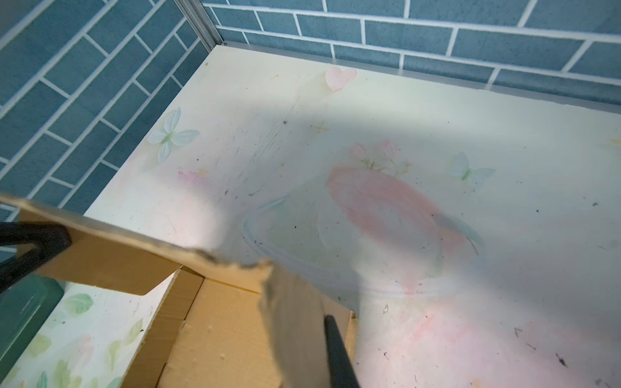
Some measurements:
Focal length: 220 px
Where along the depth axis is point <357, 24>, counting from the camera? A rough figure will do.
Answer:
Approx. 33 cm.
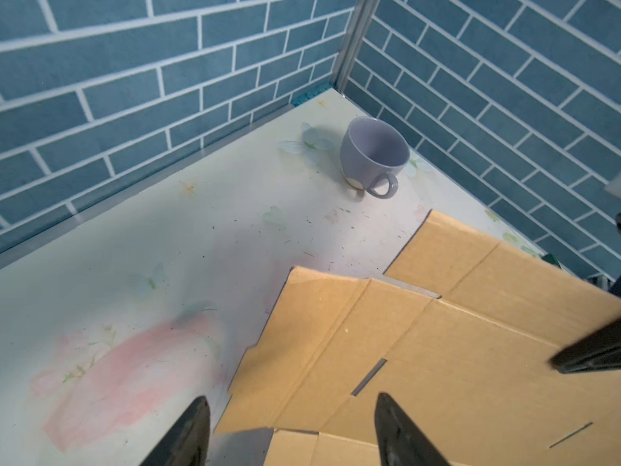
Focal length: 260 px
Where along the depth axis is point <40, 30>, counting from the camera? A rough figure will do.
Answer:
Approx. 22 cm.
